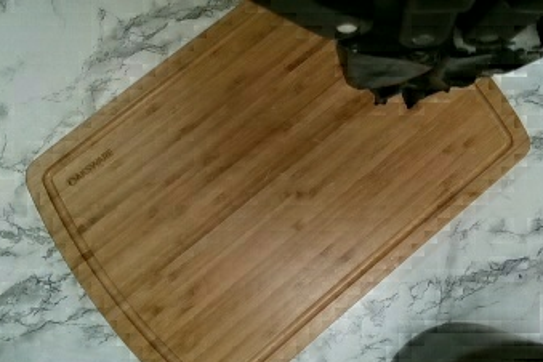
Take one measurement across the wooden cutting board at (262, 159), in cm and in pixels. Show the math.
Physical span ≈ 29.4 cm
Opposite edges: (172, 56), (372, 285)
Span in the image = sqrt((372 - 172)^2 + (285 - 56)^2) = 304 px
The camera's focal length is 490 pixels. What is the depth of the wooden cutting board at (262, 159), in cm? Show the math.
Depth = focal length * physical span / span in the image = 490 * 29.4 / 304 = 47.4 cm
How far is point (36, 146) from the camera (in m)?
0.481
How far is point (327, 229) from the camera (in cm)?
45.9
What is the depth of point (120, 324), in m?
0.447
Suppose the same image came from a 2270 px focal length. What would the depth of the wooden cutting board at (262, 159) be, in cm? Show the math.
Depth = focal length * physical span / span in the image = 2270 * 29.4 / 304 = 219.5 cm
